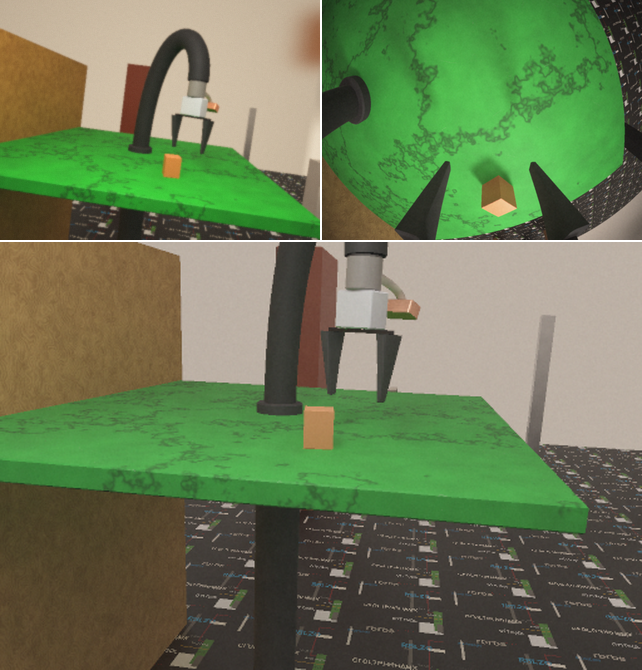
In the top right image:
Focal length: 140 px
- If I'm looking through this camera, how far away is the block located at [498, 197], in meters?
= 0.191
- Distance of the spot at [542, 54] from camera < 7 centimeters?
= no
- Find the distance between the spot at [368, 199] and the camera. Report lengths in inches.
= 12.4
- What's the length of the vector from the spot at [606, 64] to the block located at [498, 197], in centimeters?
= 28.0
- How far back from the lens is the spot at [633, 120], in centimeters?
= 99.5
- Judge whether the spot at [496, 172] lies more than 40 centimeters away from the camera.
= no
